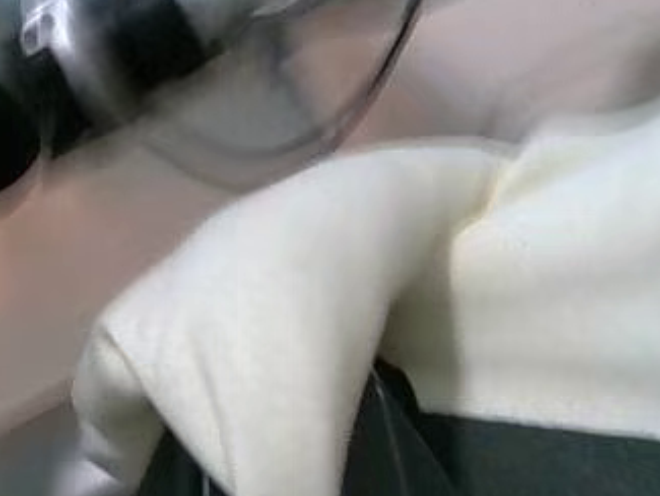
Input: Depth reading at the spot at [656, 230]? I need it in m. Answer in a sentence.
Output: The depth of the spot at [656, 230] is 0.107 m.
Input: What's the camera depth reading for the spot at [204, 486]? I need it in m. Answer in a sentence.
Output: The photo places the spot at [204, 486] at a depth of 0.070 m.
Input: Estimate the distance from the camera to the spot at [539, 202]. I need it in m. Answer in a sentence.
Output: In camera coordinates, the spot at [539, 202] has a depth of 0.110 m.
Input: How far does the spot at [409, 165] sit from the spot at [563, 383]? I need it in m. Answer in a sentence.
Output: In the real scene, the spot at [563, 383] and the spot at [409, 165] are separated by 0.033 m, point to point.
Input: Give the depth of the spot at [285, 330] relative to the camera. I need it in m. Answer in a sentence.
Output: Seen from the camera, the spot at [285, 330] lies at a depth of 0.076 m.
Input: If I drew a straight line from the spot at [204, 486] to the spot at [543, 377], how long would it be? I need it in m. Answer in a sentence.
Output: The estimated distance from the spot at [543, 377] to the spot at [204, 486] is 0.053 m.
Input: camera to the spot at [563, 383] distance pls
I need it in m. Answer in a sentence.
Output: The spot at [563, 383] appears at a camera distance of 0.106 m.
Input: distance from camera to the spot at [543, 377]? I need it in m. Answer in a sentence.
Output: The spot at [543, 377] sits 0.107 m from the camera.
